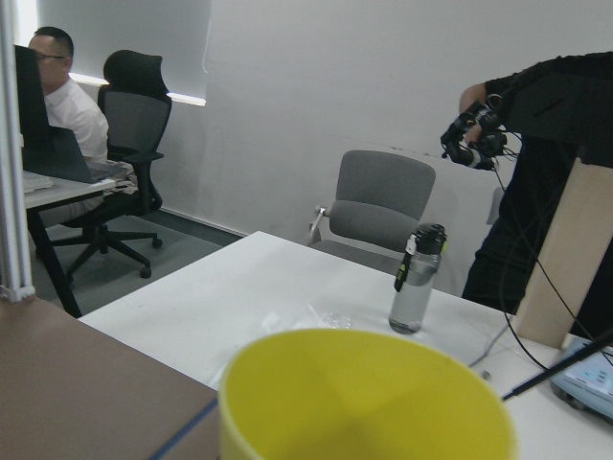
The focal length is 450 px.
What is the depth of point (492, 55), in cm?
201.2
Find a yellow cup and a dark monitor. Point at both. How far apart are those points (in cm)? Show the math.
Yellow cup: pixel (313, 393), depth ≈ 14.4 cm
Dark monitor: pixel (33, 110), depth ≈ 133.8 cm
Offset in the image plane ≈ 92.8 cm
Depth offset = 133.8 - 14.4 = 119.4 cm
Total distance = sqrt(offset in the image plane^2 + depth offset^2) = sqrt(92.8^2 + 119.4^2) = 151.2 cm
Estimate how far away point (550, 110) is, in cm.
83.2
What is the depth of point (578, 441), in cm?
71.5
